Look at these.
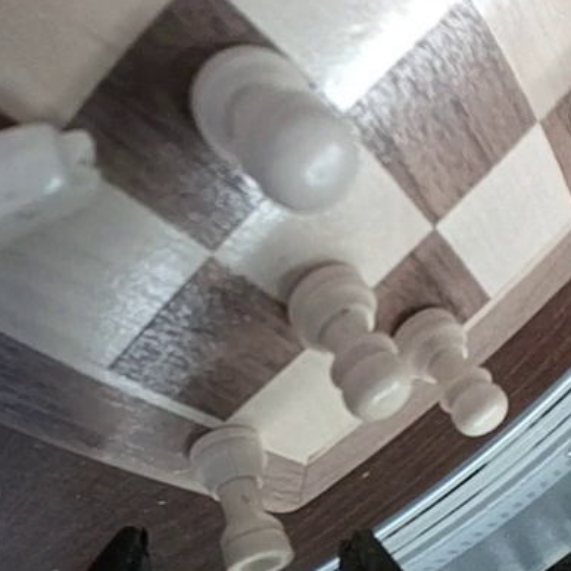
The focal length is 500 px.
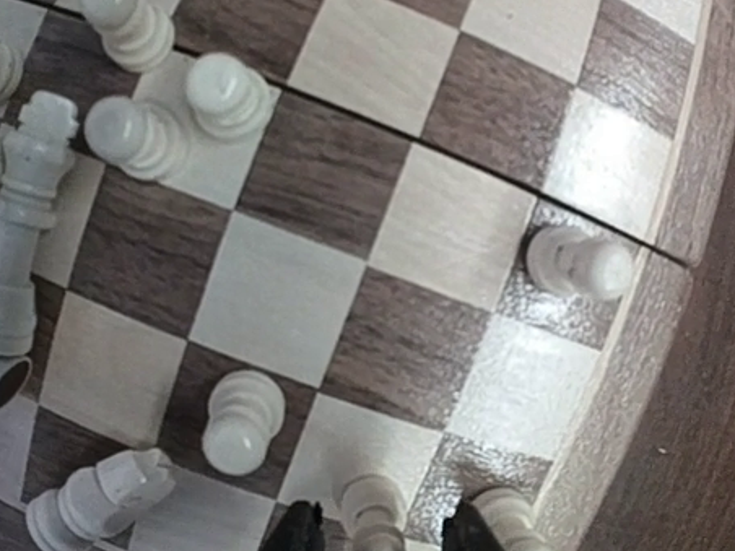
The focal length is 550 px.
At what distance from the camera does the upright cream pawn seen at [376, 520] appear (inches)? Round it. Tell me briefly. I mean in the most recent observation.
Depth: 4 inches.

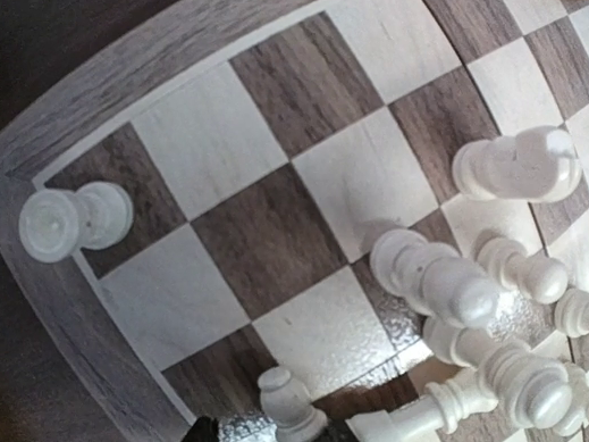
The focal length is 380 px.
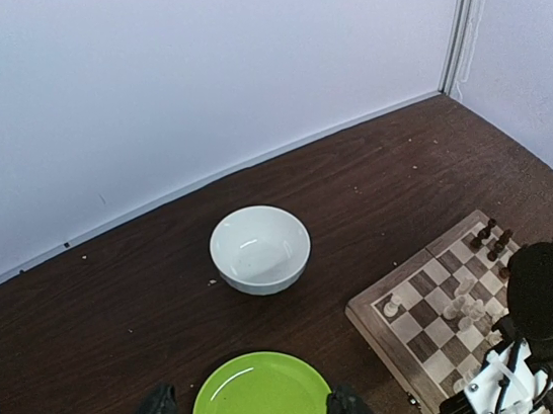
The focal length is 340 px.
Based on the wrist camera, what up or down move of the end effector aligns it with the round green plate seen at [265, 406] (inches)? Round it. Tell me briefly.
Go 9 inches down.

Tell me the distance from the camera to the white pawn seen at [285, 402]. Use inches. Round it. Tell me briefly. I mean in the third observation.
Roughly 4 inches.

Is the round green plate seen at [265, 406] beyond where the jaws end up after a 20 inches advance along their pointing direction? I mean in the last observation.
no

